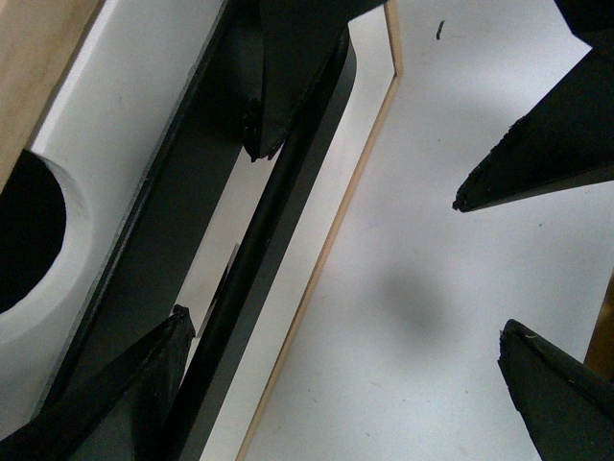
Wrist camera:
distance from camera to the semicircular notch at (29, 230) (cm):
9.1
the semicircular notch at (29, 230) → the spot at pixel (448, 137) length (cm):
23.6
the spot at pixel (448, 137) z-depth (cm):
25.2
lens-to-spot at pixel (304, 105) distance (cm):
9.6
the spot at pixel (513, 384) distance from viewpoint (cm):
9.4
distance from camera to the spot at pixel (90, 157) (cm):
8.7
